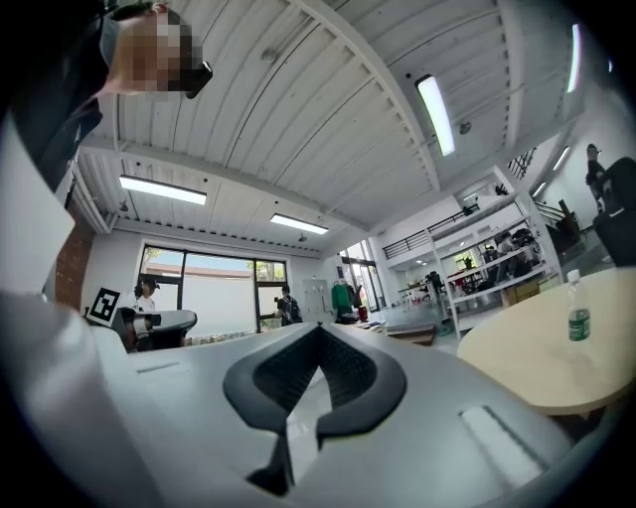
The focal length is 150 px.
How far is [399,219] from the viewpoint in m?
3.214

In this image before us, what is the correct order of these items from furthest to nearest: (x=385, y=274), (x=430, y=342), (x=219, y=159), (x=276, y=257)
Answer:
(x=385, y=274)
(x=276, y=257)
(x=430, y=342)
(x=219, y=159)

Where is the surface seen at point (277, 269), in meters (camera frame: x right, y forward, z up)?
(-1.245, 3.950, -0.584)

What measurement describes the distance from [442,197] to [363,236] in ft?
6.592

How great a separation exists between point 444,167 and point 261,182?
3.054m

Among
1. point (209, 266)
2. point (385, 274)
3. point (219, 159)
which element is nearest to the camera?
point (219, 159)

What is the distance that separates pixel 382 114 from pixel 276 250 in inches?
136.32

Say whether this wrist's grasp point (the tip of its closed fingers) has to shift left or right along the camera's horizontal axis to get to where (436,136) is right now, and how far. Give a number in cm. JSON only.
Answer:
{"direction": "right", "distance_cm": 129.4}

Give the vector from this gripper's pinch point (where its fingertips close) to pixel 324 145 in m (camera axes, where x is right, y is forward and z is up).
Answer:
(0.017, 1.486, 1.285)

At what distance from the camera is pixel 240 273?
10.690 feet

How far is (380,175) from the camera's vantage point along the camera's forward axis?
218.1 cm

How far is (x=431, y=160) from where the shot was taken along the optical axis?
1735 millimetres

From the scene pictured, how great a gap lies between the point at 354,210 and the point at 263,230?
6.475 feet

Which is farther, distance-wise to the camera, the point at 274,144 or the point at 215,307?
the point at 215,307

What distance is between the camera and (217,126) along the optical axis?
1.072 meters

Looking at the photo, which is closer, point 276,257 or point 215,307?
point 215,307

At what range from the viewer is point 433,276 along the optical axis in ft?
16.563

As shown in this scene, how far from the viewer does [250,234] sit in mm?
3131

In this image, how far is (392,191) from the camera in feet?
8.601

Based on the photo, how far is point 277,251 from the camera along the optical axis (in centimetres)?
377.1

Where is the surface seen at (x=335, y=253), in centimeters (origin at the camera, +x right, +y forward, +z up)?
(34.8, 438.1, -16.3)

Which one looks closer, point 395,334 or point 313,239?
point 395,334

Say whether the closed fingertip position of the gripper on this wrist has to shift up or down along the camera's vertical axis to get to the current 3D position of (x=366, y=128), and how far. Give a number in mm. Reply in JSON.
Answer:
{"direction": "up", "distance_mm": 1442}

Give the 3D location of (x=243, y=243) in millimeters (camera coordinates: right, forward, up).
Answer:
(-1829, 3206, 101)

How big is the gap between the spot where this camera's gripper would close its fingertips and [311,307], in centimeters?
350.1

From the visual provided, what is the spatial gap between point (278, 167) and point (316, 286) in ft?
9.295

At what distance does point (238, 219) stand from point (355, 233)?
107.86 inches
